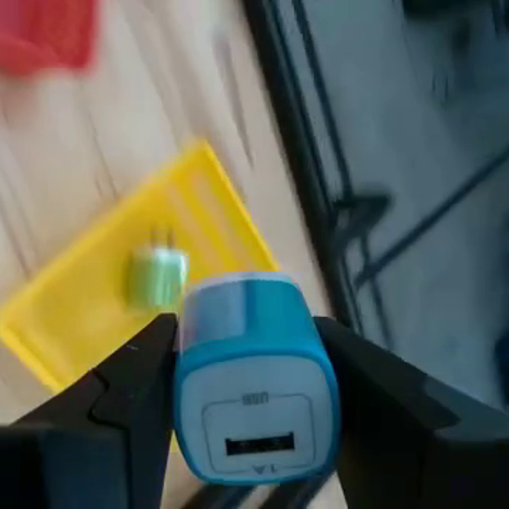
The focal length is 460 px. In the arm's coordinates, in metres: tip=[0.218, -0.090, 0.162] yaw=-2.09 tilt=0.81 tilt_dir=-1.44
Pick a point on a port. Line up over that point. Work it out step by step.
Port: at (267, 444)
Going straight down, the gripper lands at: (13, 314)
Offset right in the picture ≈ -0.016 m, ignoring height (the point only appears right of the landing spot because of the viewpoint)
Offset up in the picture ≈ -0.017 m
Picture right, in the arm's axes = (cos(yaw), sin(yaw)) = (cos(-2.09), sin(-2.09)) = (-0.496, -0.868)
Picture up, in the arm's axes = (-sin(yaw), cos(yaw)) = (0.868, -0.496)
Move = offset right × picture right + offset up × picture up = -0.016 × (-0.496, -0.868) + (-0.017) × (0.868, -0.496) = (-0.007, 0.022) m
New position = tip + move = (0.218, -0.090) + (-0.007, 0.022) = (0.211, -0.068) m
Length of the move = √((-0.007)² + 0.022²) = 0.023 m
Already lined up (within 0.02 m)? 0.023 ≥ 0.02, so no
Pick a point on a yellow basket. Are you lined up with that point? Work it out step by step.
Yellow basket: at (67, 320)
Going straight down, the gripper lands at: (13, 314)
Offset right in the picture ≈ 0.031 m
Offset up in the picture ≈ -0.004 m
Picture right, in the arm's axes = (cos(yaw), sin(yaw)) = (cos(-2.09), sin(-2.09)) = (-0.496, -0.868)
Picture up, in the arm's axes = (-sin(yaw), cos(yaw)) = (0.868, -0.496)
Move = offset right × picture right + offset up × picture up = 0.031 × (-0.496, -0.868) + (-0.004) × (0.868, -0.496) = (-0.019, -0.025) m
New position = tip + move = (0.218, -0.090) + (-0.019, -0.025) = (0.199, -0.115) m
Length of the move = √((-0.019)² + (-0.025)²) = 0.031 m
Lined up (within 0.02 m)? 0.031 ≥ 0.02, so no
